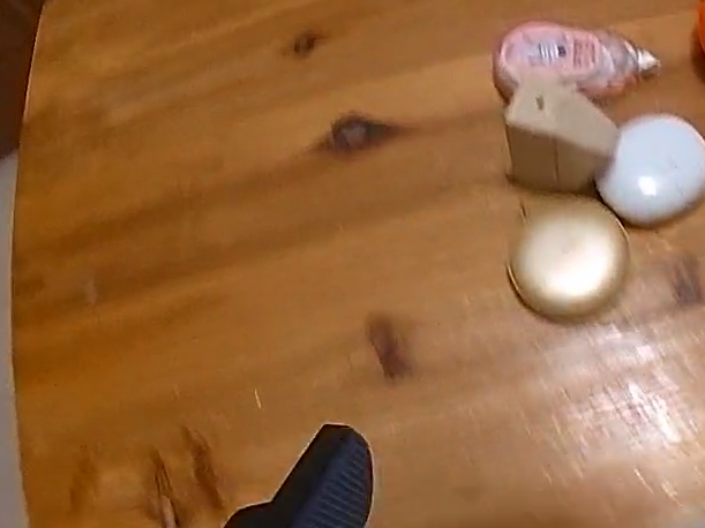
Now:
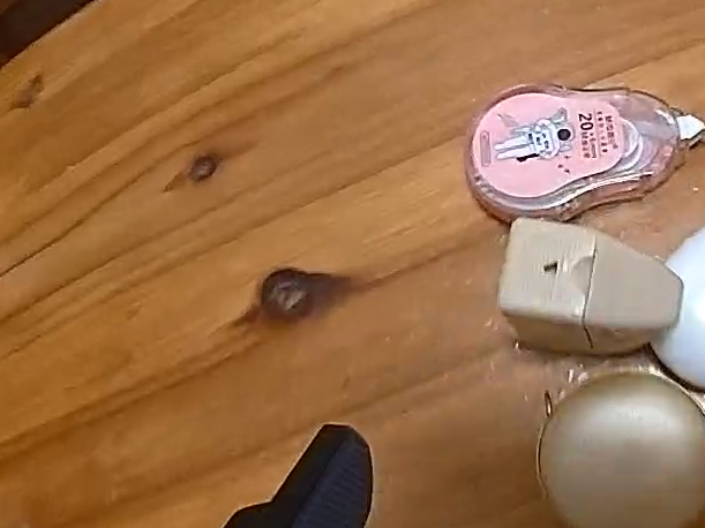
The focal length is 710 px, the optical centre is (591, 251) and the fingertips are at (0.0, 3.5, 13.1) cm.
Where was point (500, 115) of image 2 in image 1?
[521, 33]
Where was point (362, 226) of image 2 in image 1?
[413, 95]
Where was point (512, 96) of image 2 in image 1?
[532, 24]
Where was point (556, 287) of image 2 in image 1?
[539, 116]
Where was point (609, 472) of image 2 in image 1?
[554, 263]
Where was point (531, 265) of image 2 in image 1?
[524, 100]
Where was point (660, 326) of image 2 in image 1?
[600, 155]
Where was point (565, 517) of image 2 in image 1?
[519, 289]
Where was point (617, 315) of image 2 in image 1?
[573, 135]
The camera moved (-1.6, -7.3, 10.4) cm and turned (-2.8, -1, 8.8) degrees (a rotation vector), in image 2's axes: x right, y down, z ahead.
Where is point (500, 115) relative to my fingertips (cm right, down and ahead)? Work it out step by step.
Match in image 1: (521, 33)
Lens distortion: too large to triangulate
Depth by eye ≈ 22.8 cm
Right of the camera = (x − centre x) × depth / focal length = (500 − 591) × 22.8 / 710 = -2.9 cm
Down from the camera = (y − centre y) × depth / focal length = (115 − 251) × 22.8 / 710 = -4.4 cm
From the fingertips = (right, down, depth) − fingertips = (-2.9, -4.4, 22.8) − (0.0, 3.5, 13.1) = (-2.9, -7.9, 9.7) cm
Would closing now pinch that exact spot? no
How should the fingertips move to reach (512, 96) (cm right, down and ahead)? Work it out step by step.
Match in image 1: (532, 24)
Lens distortion: too large to triangulate
Depth by eye ≈ 23.0 cm
Right of the camera = (x − centre x) × depth / focal length = (512 − 591) × 23.0 / 710 = -2.6 cm
Down from the camera = (y − centre y) × depth / focal length = (96 − 251) × 23.0 / 710 = -5.0 cm
From the fingertips = (right, down, depth) − fingertips = (-2.6, -5.0, 23.0) − (0.0, 3.5, 13.1) = (-2.6, -8.5, 9.9) cm
Would closing now pinch that exact spot? no
